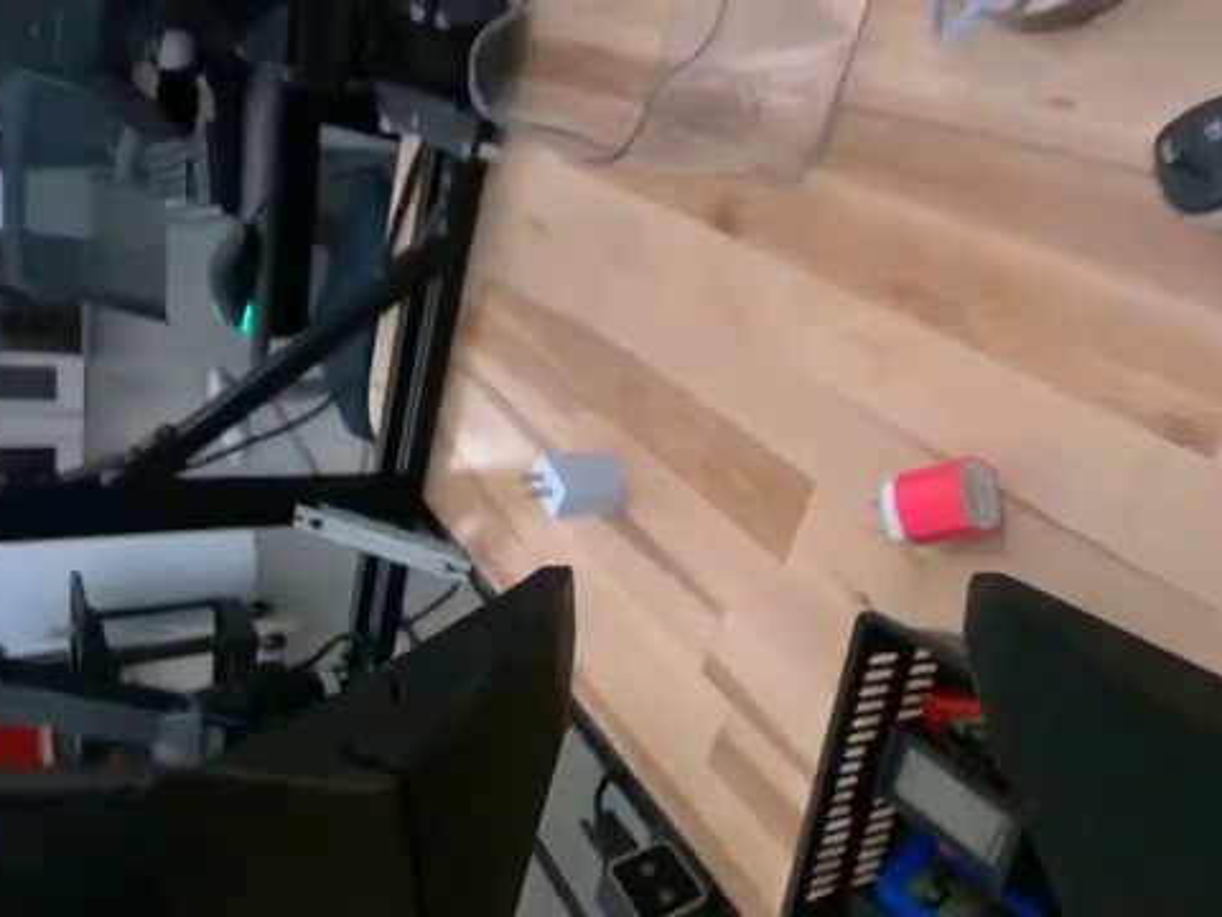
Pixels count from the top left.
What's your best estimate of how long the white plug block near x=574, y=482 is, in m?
0.058 meters.

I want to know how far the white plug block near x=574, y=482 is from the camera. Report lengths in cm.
48.5 centimeters.

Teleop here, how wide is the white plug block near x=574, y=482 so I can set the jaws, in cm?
3.8 centimeters.

